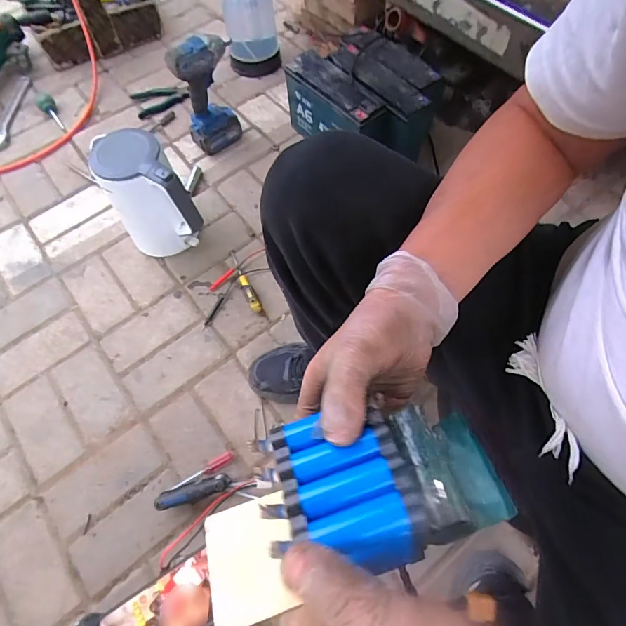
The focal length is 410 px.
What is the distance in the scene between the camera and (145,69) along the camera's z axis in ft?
3.582

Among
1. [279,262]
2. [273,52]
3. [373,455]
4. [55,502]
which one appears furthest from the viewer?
[273,52]

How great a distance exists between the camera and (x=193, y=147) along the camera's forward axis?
975 millimetres

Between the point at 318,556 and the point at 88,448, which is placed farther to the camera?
the point at 88,448

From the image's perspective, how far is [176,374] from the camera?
2.509 feet

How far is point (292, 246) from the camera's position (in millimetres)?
372

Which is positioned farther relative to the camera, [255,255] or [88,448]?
[255,255]

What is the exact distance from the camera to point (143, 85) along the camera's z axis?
42.54 inches

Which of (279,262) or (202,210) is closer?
(279,262)

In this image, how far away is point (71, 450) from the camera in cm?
71.2

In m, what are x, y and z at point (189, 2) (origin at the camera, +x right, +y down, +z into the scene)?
(-0.364, -0.918, 1.202)

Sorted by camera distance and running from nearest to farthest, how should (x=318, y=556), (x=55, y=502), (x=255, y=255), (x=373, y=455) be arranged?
(x=318, y=556) < (x=373, y=455) < (x=55, y=502) < (x=255, y=255)

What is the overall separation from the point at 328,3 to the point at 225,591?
1.254 metres

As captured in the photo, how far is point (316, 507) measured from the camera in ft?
0.683

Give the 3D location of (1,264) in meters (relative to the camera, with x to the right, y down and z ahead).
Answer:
(-0.669, -0.105, 0.874)

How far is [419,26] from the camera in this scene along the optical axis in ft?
2.894

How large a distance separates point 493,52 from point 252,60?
1.945 ft

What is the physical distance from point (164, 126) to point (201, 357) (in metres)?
0.629

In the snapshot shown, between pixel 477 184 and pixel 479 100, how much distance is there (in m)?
0.855

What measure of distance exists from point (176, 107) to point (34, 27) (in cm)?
41.6

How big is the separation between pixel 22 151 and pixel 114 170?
1.678 ft

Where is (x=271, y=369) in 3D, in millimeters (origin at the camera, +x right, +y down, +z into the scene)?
(-72, 99, 715)

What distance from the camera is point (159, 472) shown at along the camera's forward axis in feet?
2.273
